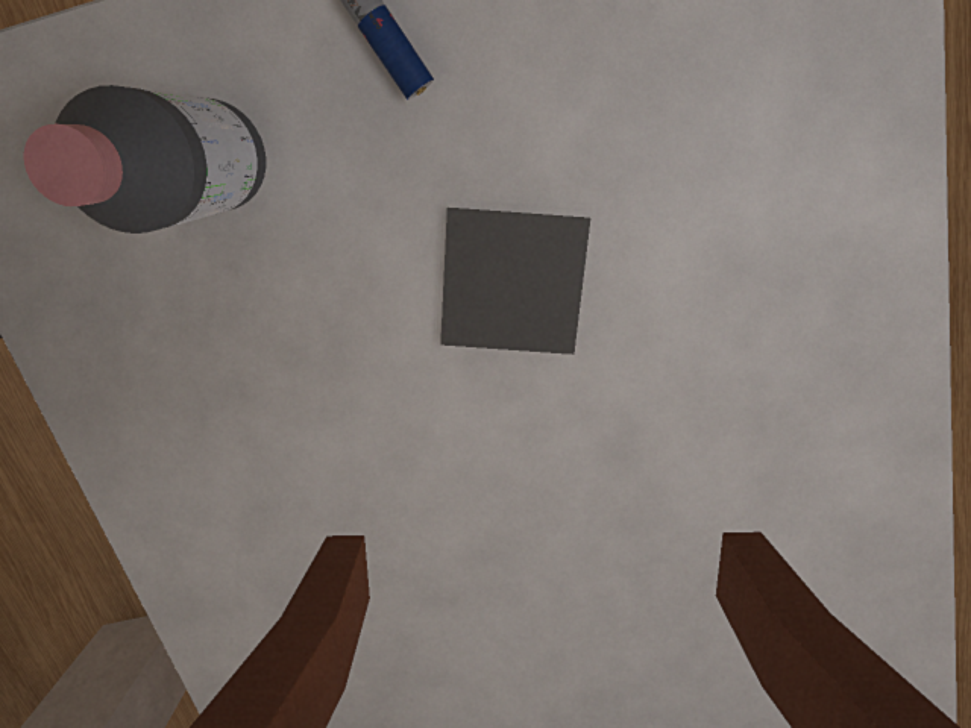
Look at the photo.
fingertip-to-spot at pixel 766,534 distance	368 mm
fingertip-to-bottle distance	236 mm
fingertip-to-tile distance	266 mm
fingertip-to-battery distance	292 mm
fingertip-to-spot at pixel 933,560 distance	447 mm
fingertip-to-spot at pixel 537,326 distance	267 mm
